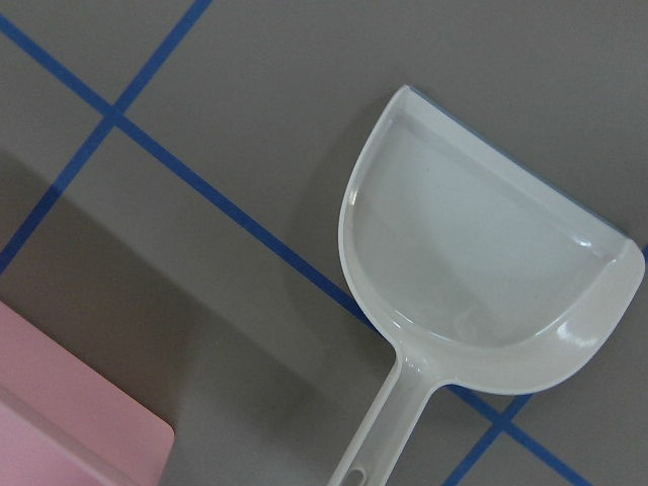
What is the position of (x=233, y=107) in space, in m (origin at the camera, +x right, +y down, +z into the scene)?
(-0.069, -0.104, 0.356)

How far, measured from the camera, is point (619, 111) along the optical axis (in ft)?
1.18

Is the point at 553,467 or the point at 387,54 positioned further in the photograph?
the point at 553,467

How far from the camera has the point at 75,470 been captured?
0.38 m

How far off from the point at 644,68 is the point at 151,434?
46.5 cm

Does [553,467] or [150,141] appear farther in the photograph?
[553,467]

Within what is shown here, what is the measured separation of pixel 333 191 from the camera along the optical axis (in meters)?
0.36

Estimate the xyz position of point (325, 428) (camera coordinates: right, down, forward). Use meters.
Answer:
(0.001, 0.149, 0.383)

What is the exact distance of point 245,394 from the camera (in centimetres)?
37.8

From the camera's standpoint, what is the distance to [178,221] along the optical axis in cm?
36.4

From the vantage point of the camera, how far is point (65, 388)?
32.9 cm

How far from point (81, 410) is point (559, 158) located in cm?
39.3

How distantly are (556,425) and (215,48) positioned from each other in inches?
16.03

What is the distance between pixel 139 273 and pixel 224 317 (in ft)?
0.24

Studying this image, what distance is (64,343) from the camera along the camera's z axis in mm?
370

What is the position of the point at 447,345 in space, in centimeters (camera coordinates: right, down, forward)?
(9.7, 7.9, 37.1)

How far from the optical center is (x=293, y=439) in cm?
38.3

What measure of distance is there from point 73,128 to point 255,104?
139 millimetres

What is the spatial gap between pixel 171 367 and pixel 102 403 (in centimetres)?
5.5

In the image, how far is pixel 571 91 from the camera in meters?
0.36
